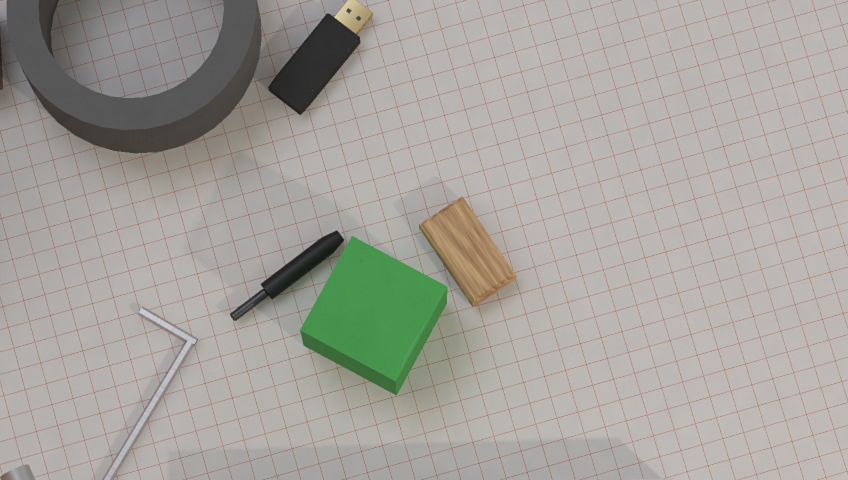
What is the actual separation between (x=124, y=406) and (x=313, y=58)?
0.166 m

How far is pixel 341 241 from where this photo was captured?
4.706ft

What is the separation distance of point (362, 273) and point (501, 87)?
0.371 feet

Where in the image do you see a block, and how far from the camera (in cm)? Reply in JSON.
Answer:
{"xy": [467, 251], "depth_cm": 142.7}

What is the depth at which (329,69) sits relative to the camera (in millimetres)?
1444

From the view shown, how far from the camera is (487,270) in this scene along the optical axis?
4.677ft

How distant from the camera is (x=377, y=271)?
1393mm

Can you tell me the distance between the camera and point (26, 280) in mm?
1437

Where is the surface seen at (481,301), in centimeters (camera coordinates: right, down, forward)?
(2.4, 2.6, 143.3)

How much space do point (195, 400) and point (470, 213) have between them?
0.138 metres

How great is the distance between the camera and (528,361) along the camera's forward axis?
4.696ft

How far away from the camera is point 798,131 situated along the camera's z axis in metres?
1.448

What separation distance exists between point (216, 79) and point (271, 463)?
16.1 centimetres

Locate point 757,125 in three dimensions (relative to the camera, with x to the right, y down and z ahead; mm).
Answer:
(140, -48, 1449)

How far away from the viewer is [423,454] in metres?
1.425
